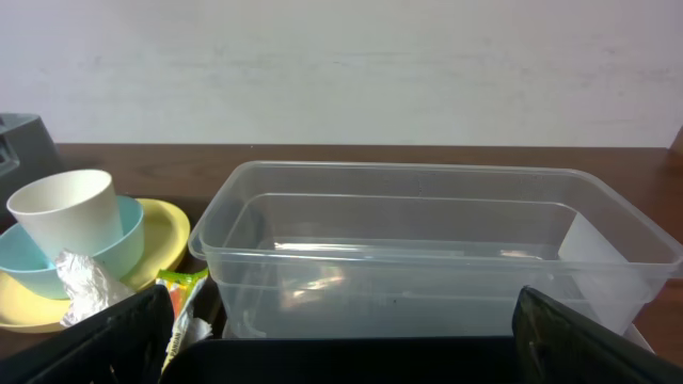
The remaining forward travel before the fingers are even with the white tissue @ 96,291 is 0.122 m.
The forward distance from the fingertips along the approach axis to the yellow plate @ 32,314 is 0.147 m.
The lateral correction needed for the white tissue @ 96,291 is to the left.
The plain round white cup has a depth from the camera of 0.278 m.
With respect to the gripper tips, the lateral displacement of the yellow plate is 0.260 m to the left.
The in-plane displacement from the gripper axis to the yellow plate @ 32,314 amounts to 0.260 m to the left and 0.145 m down.
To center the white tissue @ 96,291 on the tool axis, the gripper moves 0.175 m to the left and 0.098 m down.
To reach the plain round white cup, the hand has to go left.
